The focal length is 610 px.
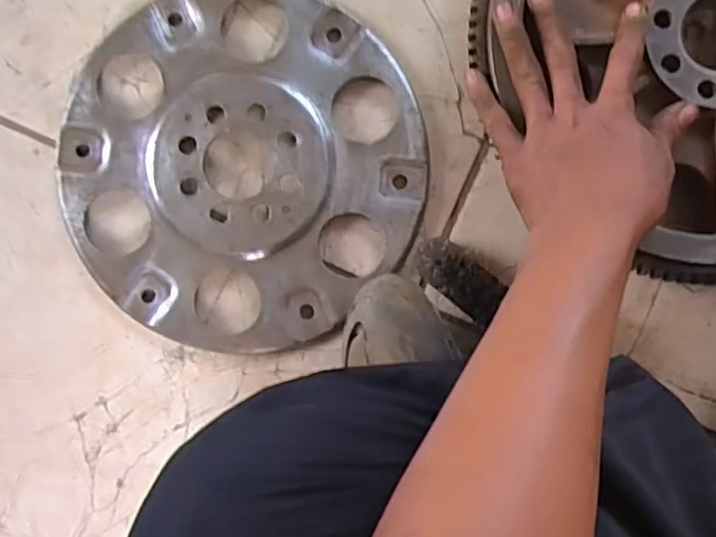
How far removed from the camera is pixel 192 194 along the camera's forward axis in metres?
0.469

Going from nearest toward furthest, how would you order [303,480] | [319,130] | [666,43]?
[303,480]
[666,43]
[319,130]

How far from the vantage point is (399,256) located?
0.450 metres

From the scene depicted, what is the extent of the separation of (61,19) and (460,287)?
35.2 centimetres

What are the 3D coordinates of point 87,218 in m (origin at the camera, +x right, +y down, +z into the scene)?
(-0.193, -0.034, 0.490)

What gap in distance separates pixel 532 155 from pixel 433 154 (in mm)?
98

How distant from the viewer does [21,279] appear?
1.641 ft

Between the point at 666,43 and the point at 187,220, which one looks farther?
the point at 187,220

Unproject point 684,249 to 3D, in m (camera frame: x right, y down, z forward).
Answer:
(0.220, -0.013, 0.386)

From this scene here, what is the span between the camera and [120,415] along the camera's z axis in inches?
19.10

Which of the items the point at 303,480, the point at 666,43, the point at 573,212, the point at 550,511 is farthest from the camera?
the point at 666,43

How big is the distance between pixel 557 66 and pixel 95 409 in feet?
1.341

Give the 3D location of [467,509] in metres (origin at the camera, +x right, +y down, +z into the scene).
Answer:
(0.040, 0.087, 0.213)

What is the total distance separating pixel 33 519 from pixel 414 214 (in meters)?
0.361

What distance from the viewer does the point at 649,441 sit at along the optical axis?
1.086ft

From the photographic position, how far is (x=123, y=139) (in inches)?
19.10

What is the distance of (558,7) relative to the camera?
0.411 metres

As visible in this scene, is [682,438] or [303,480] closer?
[303,480]

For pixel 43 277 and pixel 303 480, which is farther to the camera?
pixel 43 277

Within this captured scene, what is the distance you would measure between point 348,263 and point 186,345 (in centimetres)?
13.6

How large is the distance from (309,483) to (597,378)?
134mm

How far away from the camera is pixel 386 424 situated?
28.2 cm

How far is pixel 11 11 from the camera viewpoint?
503 millimetres
